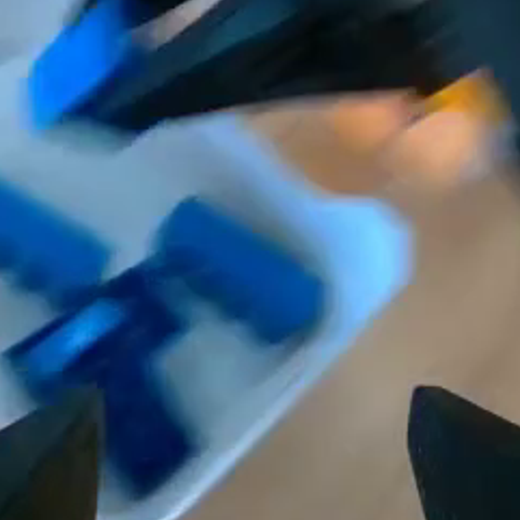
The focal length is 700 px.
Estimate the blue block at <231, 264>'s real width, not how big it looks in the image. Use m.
From the image, the width of the blue block at <231, 264> is estimated at 0.033 m.

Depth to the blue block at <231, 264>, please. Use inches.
Along the camera's viewing axis, the blue block at <231, 264> is 10.3 in out.

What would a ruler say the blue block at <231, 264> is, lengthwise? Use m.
At its longest, the blue block at <231, 264> measures roughly 0.068 m.

